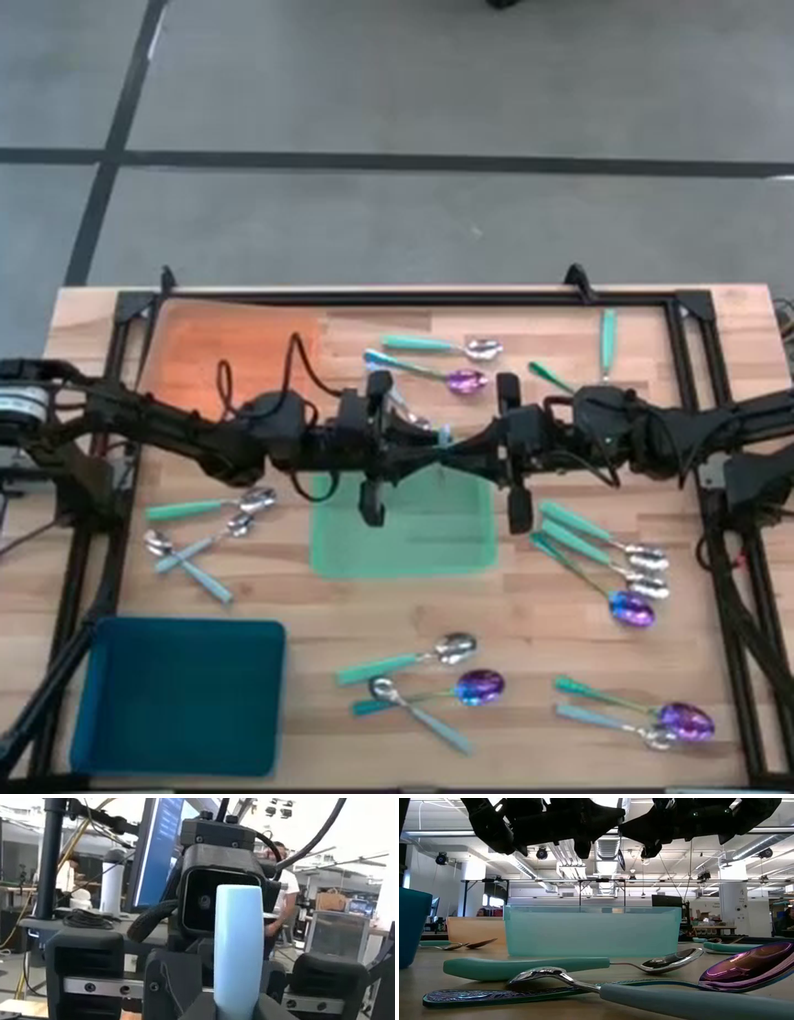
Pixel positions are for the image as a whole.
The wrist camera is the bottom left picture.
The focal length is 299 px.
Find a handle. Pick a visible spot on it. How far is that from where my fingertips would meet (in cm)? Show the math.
Where the fingertips would meet: at (233, 1005), depth ≈ 11.0 cm
Handle: at (237, 951), depth ≈ 8.8 cm
Ahead = object depth − fingertip depth = 8.8 − 11.0 = -2.2 cm
Right of the fingertips ≈ -0.1 cm
Down from the fingertips ≈ -2.0 cm
Distance = √(ahead² + right² + down²) = √((-2.2)² + (-0.1)² + (-2.0)²) = 3.0 cm
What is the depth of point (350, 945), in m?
2.596
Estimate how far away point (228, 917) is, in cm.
8.8
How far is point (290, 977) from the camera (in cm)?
19.0
